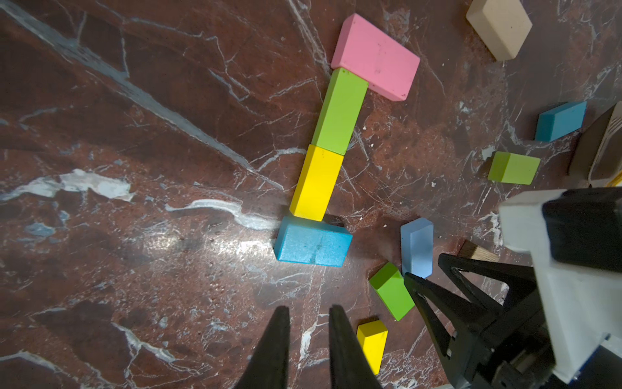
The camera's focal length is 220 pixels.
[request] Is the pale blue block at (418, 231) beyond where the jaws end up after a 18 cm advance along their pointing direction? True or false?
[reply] False
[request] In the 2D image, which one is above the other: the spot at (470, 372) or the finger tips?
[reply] The finger tips
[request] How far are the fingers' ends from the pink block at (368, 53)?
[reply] 15.1 cm
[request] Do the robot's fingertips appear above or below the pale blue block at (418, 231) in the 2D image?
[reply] Below
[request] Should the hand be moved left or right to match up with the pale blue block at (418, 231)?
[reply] Right
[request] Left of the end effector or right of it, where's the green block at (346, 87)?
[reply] Right
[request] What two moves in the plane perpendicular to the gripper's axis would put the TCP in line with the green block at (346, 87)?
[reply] 2.5 cm right, then 8.2 cm up
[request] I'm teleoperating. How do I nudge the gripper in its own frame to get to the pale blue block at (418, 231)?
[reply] 10.4 cm right, then 3.7 cm down, then 11.0 cm forward
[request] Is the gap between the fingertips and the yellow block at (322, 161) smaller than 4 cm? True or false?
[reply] False
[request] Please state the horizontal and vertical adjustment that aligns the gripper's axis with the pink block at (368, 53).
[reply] 3.9 cm right, then 10.1 cm up
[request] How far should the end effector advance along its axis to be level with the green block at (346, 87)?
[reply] 10.0 cm
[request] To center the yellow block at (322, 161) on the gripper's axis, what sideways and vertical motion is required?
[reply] 0.9 cm right, then 3.7 cm up
